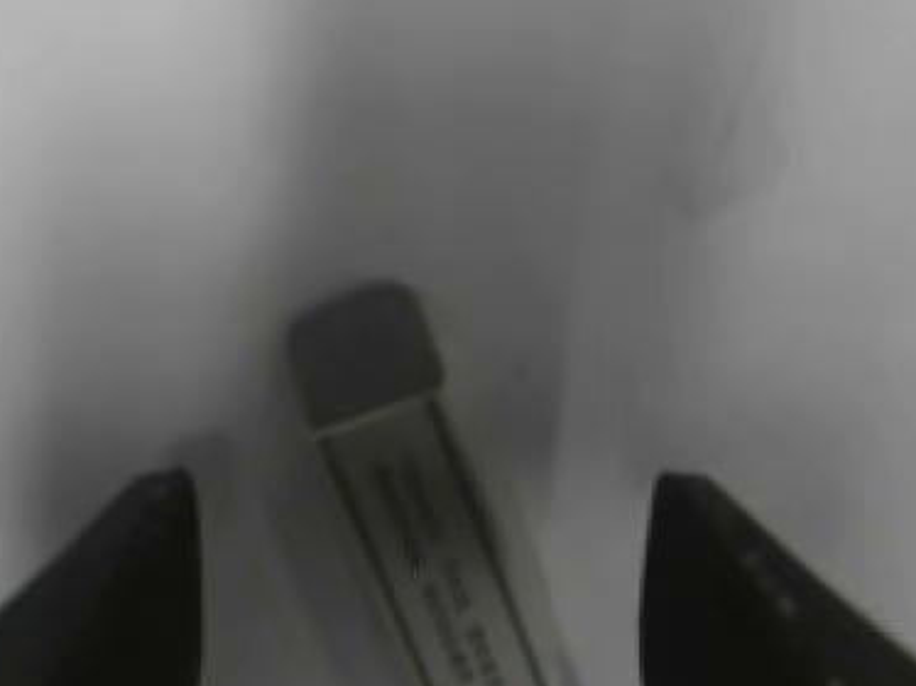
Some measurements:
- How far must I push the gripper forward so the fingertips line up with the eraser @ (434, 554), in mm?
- 12 mm.
